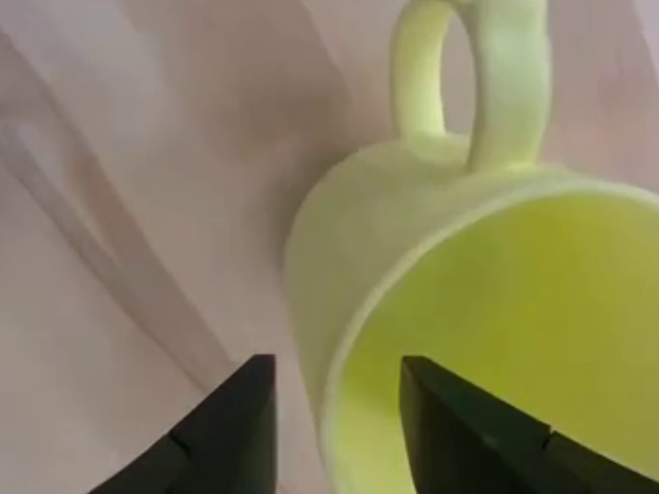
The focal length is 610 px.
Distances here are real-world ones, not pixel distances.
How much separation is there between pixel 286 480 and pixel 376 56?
148 mm

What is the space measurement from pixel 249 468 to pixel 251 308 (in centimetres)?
12.9

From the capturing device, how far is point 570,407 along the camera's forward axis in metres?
0.16

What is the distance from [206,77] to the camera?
0.17m

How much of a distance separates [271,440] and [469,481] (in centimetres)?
2.8

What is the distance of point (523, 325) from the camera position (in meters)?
0.17

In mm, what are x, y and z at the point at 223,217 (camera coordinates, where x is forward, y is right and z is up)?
(185, -33, 9)

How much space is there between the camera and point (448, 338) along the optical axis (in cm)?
19.0

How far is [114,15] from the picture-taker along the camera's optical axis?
164 millimetres

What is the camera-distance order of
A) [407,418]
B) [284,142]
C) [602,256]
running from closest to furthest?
[407,418] → [602,256] → [284,142]

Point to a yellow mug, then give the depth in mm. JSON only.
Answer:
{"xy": [544, 317], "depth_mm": 168}

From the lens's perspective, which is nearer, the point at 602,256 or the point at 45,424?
the point at 602,256

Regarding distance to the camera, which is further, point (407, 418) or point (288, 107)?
point (288, 107)

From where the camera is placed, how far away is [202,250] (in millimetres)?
187

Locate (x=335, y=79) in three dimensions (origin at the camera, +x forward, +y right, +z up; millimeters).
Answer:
(179, 1, 48)

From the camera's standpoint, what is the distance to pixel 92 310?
0.611 feet

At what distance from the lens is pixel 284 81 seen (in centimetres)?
17.7

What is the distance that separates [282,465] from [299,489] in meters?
0.01
